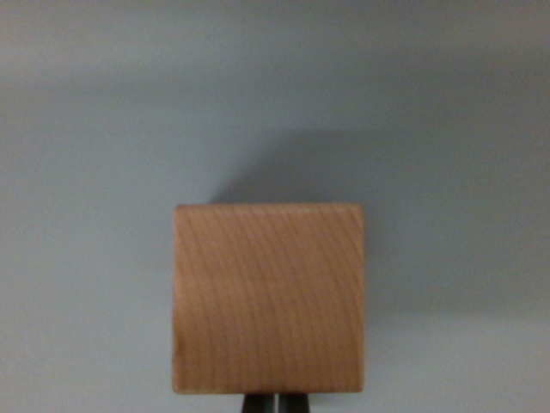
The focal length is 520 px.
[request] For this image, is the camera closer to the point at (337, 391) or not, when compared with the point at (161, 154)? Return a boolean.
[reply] True
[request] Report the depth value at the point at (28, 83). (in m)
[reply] 0.161 m
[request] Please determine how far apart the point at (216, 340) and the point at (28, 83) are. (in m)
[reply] 0.102 m
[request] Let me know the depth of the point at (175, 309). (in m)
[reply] 0.118 m
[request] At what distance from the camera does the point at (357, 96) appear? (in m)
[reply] 0.162 m
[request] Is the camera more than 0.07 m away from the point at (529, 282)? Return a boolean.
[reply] True
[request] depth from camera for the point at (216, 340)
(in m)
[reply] 0.118 m
